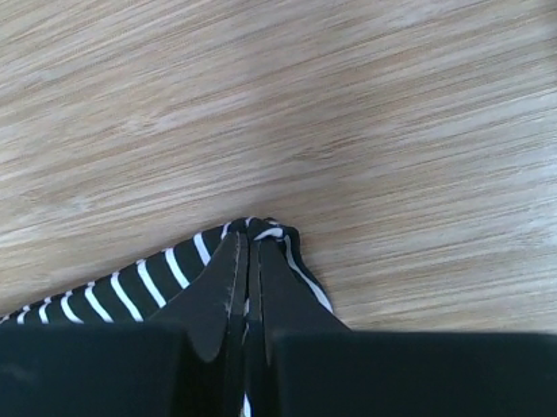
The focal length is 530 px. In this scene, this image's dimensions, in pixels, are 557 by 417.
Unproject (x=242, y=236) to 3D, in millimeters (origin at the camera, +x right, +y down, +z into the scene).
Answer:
(-9, 7, 135)

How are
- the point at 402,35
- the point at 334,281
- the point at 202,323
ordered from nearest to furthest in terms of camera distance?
1. the point at 202,323
2. the point at 402,35
3. the point at 334,281

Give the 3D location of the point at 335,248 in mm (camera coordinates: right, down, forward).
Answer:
(16, 11, 149)

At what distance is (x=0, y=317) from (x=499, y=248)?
16.7 centimetres

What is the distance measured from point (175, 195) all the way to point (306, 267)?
0.145 ft

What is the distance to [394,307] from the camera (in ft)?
0.492

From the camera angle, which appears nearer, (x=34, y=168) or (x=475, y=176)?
(x=475, y=176)

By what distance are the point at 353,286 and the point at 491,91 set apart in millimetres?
63

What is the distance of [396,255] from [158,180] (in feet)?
0.236

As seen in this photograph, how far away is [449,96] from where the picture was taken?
131mm

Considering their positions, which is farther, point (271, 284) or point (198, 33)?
point (198, 33)

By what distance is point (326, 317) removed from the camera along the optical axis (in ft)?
0.283

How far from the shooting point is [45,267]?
177 millimetres

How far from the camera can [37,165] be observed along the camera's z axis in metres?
0.167

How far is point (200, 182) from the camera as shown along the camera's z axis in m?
0.154

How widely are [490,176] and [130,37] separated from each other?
0.105m

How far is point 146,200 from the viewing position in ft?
0.526

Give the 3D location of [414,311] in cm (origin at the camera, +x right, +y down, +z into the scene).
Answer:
(3.7, 2.8, 14.9)

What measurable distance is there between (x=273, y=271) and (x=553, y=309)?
0.261ft

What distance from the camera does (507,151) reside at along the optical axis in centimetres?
13.1

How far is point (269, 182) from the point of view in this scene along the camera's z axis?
149mm

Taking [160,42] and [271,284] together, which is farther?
[160,42]

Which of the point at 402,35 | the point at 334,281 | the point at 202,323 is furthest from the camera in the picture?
the point at 334,281
